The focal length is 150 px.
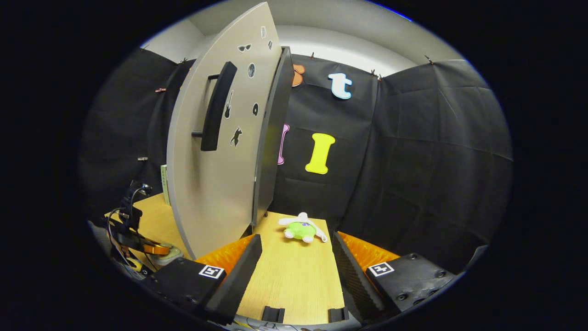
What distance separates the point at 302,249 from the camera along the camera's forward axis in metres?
0.51

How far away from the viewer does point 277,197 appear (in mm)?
954

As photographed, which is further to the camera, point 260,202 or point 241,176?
point 260,202

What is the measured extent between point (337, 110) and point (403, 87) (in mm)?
548

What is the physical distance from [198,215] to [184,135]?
132 millimetres

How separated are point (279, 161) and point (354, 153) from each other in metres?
0.52

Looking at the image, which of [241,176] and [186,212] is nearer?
[186,212]

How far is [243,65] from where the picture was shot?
0.21m

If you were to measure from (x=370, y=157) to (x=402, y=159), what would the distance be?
0.27 m

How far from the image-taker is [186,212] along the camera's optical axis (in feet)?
0.49

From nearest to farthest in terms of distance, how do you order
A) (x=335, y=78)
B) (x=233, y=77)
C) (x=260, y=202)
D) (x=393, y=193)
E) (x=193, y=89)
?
(x=193, y=89) < (x=233, y=77) < (x=260, y=202) < (x=393, y=193) < (x=335, y=78)

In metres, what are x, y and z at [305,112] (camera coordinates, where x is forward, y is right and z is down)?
(0.877, 0.070, -0.416)

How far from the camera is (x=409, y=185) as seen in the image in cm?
59.8

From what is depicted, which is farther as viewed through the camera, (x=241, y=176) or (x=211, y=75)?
(x=241, y=176)

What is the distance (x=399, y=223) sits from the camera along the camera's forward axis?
1.950 feet

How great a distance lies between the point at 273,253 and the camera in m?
0.47

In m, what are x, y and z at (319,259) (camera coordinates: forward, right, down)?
(0.463, 0.094, 0.393)

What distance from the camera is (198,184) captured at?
0.17 metres

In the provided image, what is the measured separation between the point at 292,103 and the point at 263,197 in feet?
2.25

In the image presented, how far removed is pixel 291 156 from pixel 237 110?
66.9cm

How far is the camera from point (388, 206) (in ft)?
2.33

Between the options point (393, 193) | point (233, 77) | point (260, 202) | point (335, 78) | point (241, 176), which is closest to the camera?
point (233, 77)

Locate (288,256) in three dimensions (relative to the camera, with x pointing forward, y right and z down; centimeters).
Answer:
(46.4, -2.3, 37.3)
